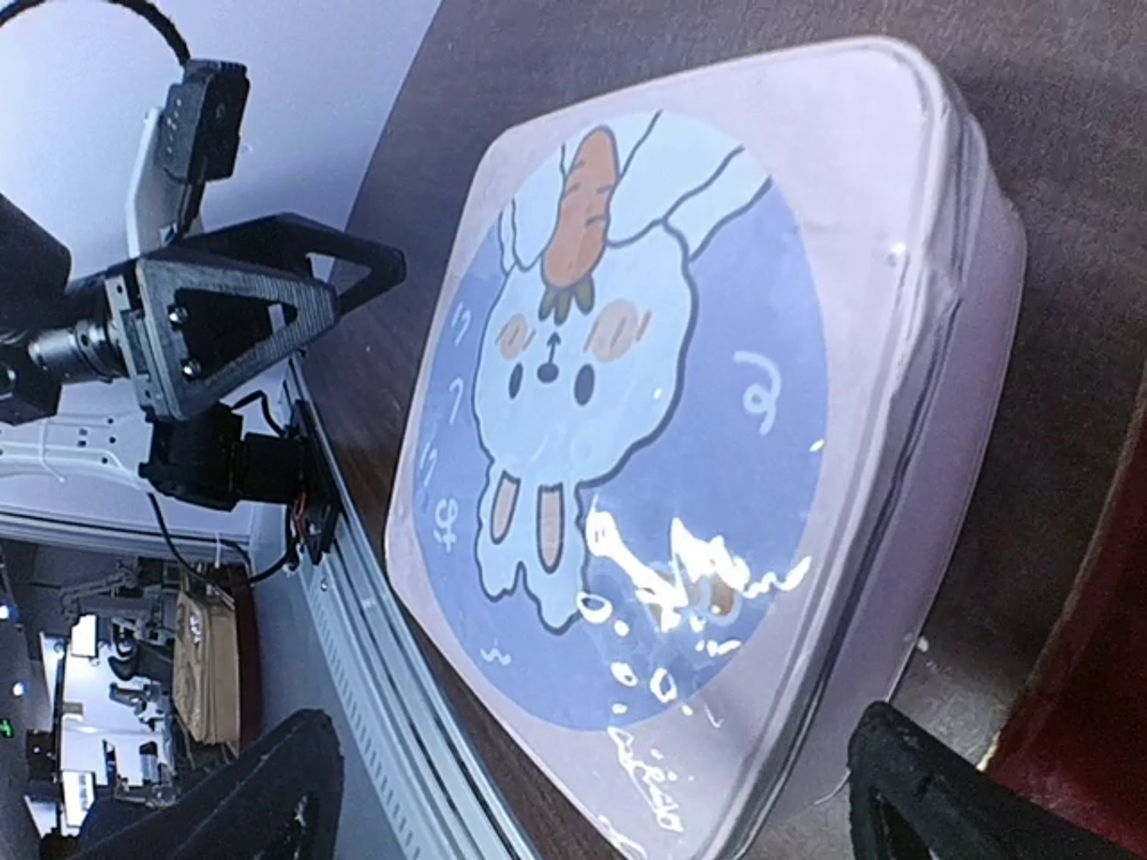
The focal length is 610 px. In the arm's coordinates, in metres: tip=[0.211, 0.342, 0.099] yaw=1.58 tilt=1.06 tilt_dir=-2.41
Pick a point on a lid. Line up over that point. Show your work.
Lid: at (687, 314)
Going straight down, the gripper lands at: (686, 729)
Offset right in the picture ≈ 0.009 m
Offset up in the picture ≈ 0.083 m
Picture right, in the arm's axes = (cos(yaw), sin(yaw)) = (cos(1.58), sin(1.58)) = (-0.009, 1.000)
Picture up, in the arm's axes = (-sin(yaw), cos(yaw)) = (-1.000, -0.009)
Move = offset right × picture right + offset up × picture up = 0.009 × (-0.009, 1.000) + 0.083 × (-1.000, -0.009) = (-0.083, 0.008) m
New position = tip + move = (0.211, 0.342) + (-0.083, 0.008) = (0.128, 0.350) m
Distance to move = √((-0.083)² + 0.008²) = 0.083 m
Lined up already (within 0.02 m)? 0.083 ≥ 0.02, so no
